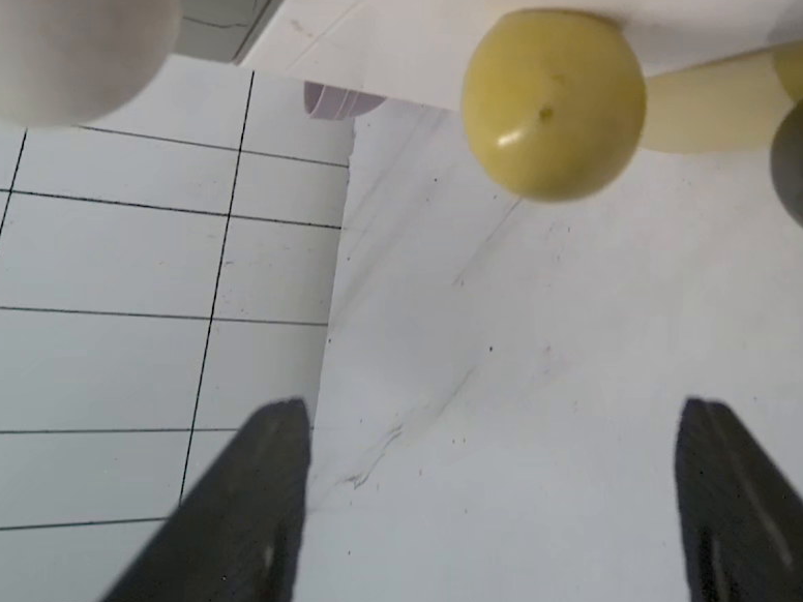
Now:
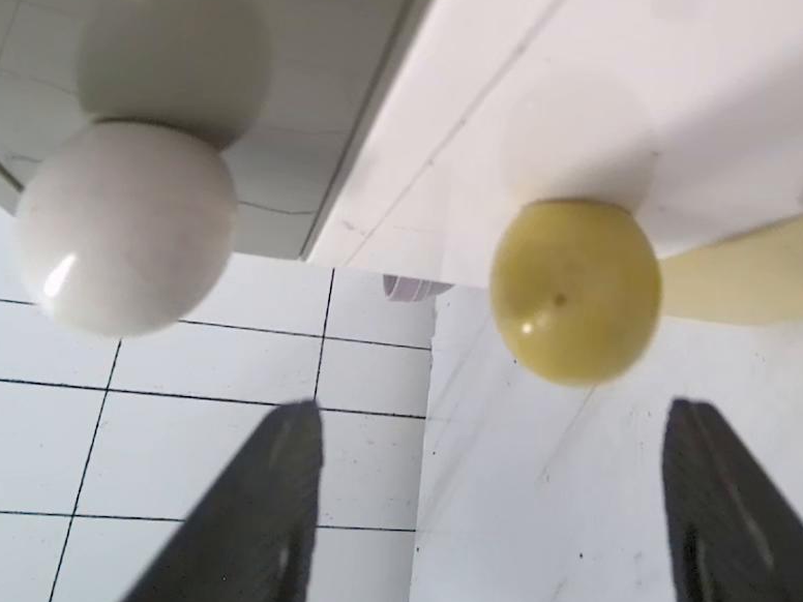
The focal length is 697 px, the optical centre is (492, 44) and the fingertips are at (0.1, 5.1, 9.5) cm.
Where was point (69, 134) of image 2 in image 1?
out of view
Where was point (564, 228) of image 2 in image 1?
[551, 39]
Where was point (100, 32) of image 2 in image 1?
out of view
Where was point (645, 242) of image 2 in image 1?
[632, 60]
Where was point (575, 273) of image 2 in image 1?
[561, 87]
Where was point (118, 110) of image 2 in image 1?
out of view
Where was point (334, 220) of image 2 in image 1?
[281, 19]
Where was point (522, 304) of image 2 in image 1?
[499, 117]
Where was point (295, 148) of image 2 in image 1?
out of view
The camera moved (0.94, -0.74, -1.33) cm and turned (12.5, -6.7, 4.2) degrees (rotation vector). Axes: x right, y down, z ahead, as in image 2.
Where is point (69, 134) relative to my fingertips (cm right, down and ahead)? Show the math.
Same point in image 1: out of view, so can't triangulate
Estimated depth ≈ 10.9 cm
Right of the camera = (x - centre x) · depth / focal length = (69 - 492) · 10.9 / 697 = -6.6 cm
Down from the camera = (y - centre y) · depth / focal length = (134 - 44) · 10.9 / 697 = 1.4 cm
From the fingertips = (right, down, depth) - fingertips = (-6.6, 1.4, 10.9) - (0.1, 5.1, 9.5) = (-6.7, -3.7, 1.4) cm
Between the fingers? no
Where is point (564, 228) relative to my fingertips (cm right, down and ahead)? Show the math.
Same point in image 1: (551, 39)
Lens distortion: small
Without the rotation = (551, 39) rotated by (-12.5, 6.7, -4.2) degrees = (642, 187)
Parallax in x = 642 - 564 = 78 px
Pixels from centre = 642 - 492 = 150 px
Depth = (focal length · move right - pixels from centre · move ahead) / parallax = (697 · 0.94 - 150 · (-1.33)) / 78 = (655.18 - (-199.5)) / 78 = 854.68 / 78 = 11.0 cm
Right of the camera ≈ 1.1 cm
Down from the camera ≈ 2.7 cm
From the fingertips = (right, down, depth) - fingertips = (1.1, 2.7, 11.0) - (0.1, 5.1, 9.5) = (1.0, -2.4, 1.5) cm
Between the fingers? no
